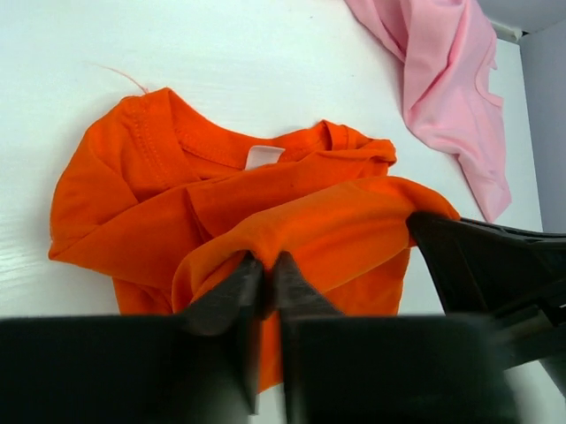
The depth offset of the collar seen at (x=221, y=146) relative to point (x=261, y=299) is 6.2 inches.
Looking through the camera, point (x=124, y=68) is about 9.1 inches away.
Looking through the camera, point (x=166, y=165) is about 9.1 inches away.
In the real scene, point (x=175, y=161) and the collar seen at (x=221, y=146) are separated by 1.6 inches, point to point.
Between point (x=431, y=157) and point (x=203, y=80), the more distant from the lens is point (x=431, y=157).
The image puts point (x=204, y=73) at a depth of 10.4 inches.
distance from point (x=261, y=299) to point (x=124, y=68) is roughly 8.1 inches
